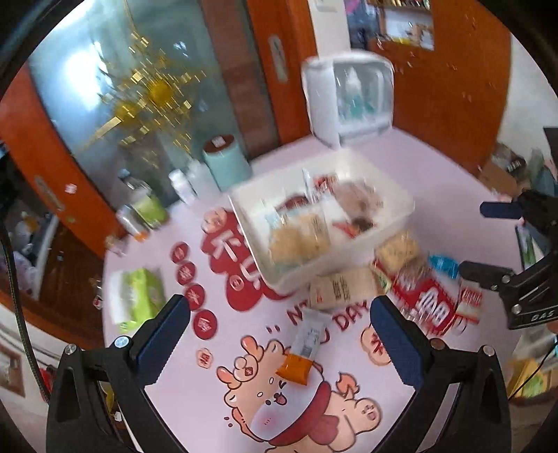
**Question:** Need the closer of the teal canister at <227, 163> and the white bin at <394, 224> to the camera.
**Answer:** Pretty sure it's the white bin.

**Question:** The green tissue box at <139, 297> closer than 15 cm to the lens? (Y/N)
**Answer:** N

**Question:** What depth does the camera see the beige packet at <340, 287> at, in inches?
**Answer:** Close to 13.8 in.

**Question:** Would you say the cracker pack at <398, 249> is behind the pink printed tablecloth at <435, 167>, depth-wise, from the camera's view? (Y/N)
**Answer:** N

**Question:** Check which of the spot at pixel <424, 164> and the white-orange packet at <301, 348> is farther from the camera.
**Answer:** That would be the spot at pixel <424, 164>.

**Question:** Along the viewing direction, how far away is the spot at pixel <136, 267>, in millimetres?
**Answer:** 496 mm or so.

